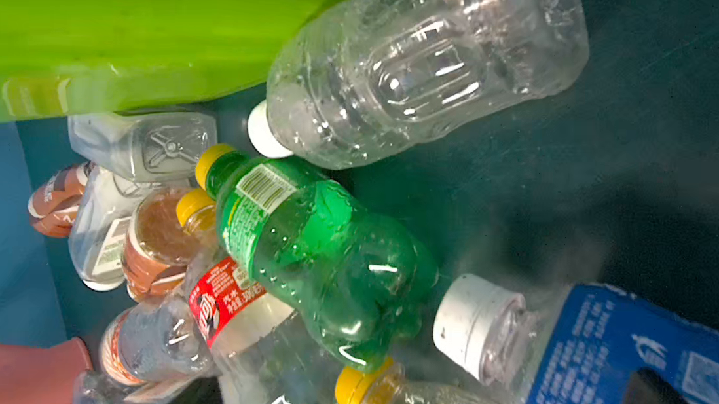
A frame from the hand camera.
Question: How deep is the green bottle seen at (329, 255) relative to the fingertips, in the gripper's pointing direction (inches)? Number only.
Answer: 3.7

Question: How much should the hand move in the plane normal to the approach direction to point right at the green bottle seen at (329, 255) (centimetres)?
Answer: 3.4 to the left, 4.2 down

